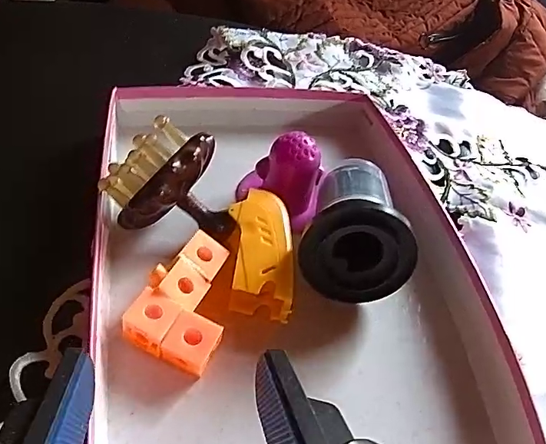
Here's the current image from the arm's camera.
(1) Find the depth of the point at (292, 395).
a) 0.135 m
b) 0.064 m
c) 0.093 m
d) 0.044 m
Solution: c
(2) Give me the range from the camera to the point at (410, 180).
a) 0.295 m
b) 0.180 m
Solution: a
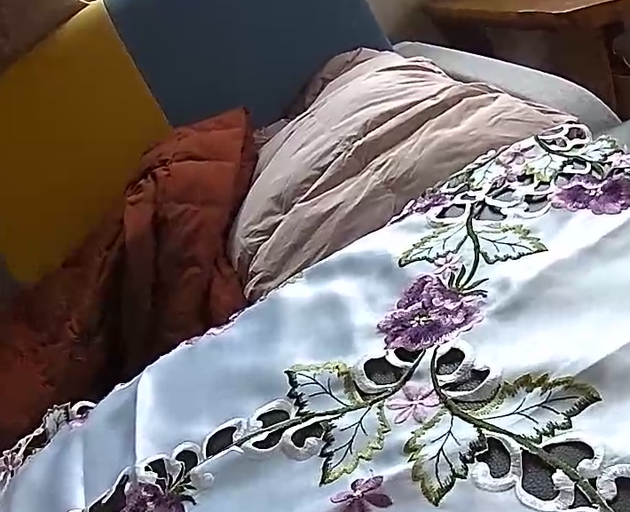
(3) Find the depth of the point at (120, 90).
a) 0.196 m
b) 0.405 m
c) 0.838 m
Solution: c
(4) Give me the range from the camera to the point at (106, 423).
a) 0.577 m
b) 0.395 m
c) 0.185 m
d) 0.270 m
Solution: b
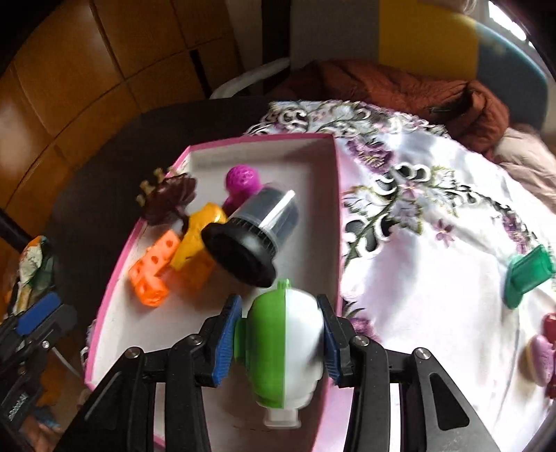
(5) Find the depth of the point at (208, 301).
a) 0.094 m
b) 0.159 m
Solution: b
(6) Give me the range from the camera to the point at (315, 159).
a) 0.476 m
b) 0.220 m
c) 1.031 m
Solution: b
